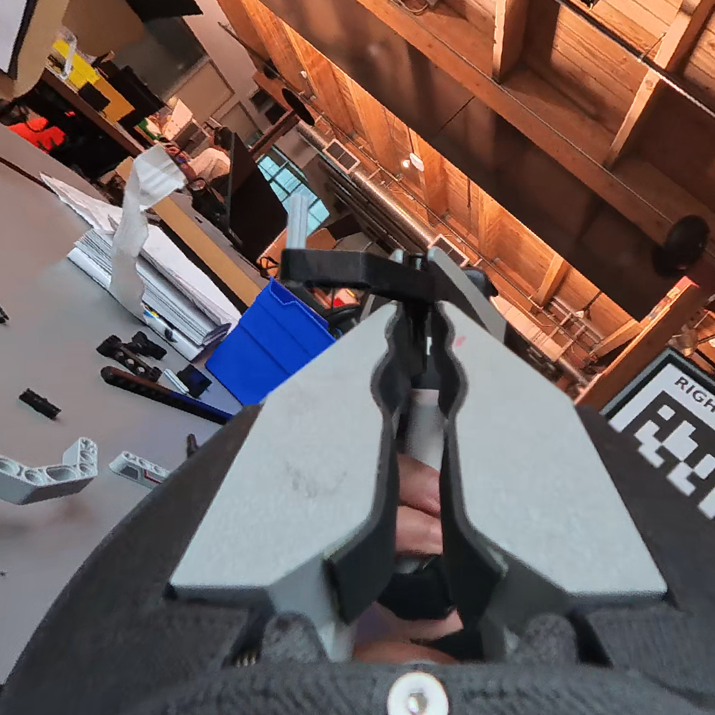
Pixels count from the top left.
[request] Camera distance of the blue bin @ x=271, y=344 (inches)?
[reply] Approximately 18.5 inches.
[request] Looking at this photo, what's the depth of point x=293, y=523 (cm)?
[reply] Approximately 7.4 centimetres.
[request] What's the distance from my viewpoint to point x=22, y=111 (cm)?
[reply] Approximately 290.3 centimetres.
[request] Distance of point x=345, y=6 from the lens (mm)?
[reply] Approximately 4828 millimetres.
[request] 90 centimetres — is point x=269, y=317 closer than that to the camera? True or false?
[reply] True.
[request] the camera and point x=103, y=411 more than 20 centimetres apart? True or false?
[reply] True.
